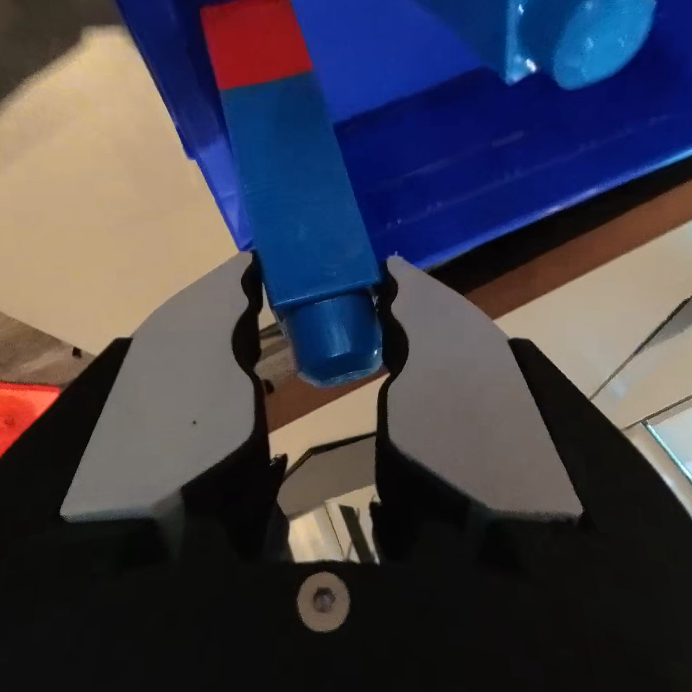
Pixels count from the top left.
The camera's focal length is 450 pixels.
The camera sees pixel (347, 472) at a depth of 0.621 m.
Straight-line distance, pixel (617, 459) to pixel (329, 85): 0.228 m.
Looking through the camera, pixel (336, 534) is about 3.305 m away.
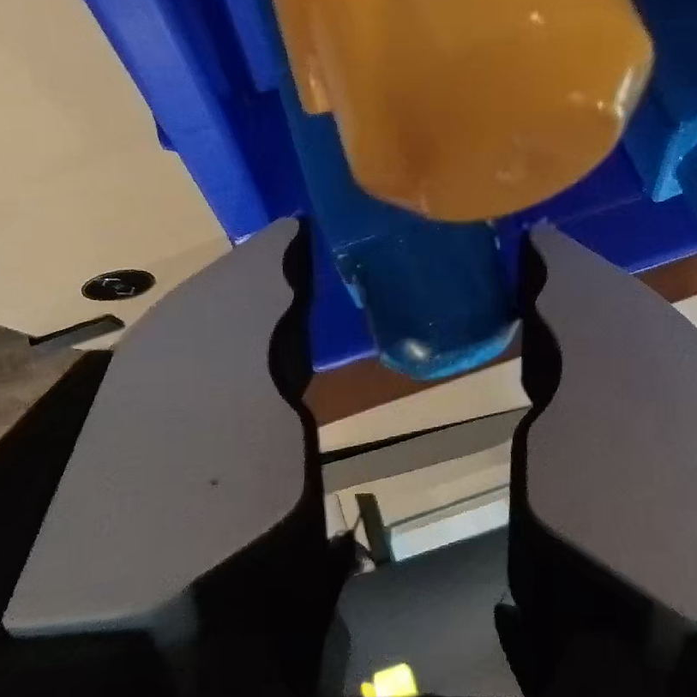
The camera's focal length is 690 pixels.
The camera sees pixel (185, 177) at a depth of 0.290 m.
Straight-line distance, pixel (342, 455) to pixel (441, 160): 0.472 m.
Looking through the camera, pixel (683, 212) is about 0.233 m away.
